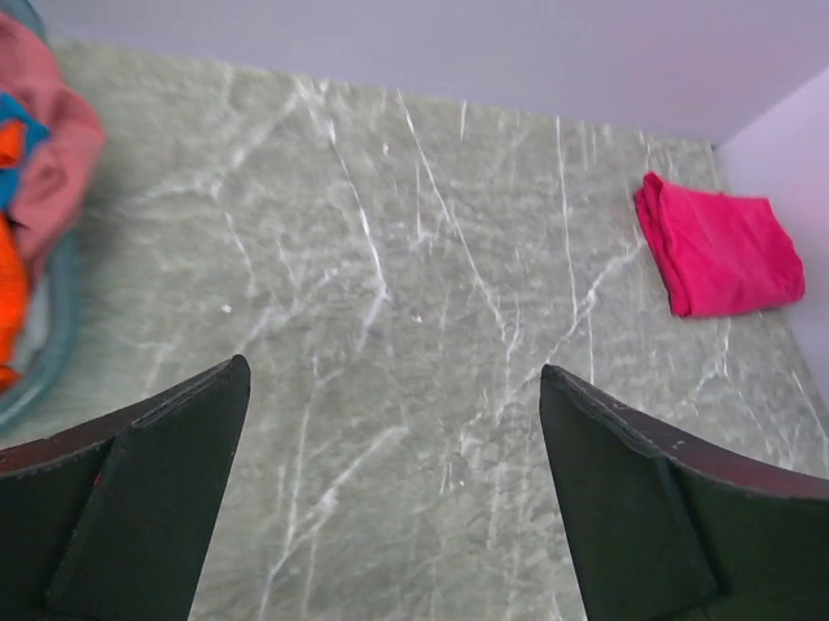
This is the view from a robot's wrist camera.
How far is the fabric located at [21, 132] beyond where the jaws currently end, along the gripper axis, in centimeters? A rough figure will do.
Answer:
20
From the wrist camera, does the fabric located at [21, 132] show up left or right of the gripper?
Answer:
left
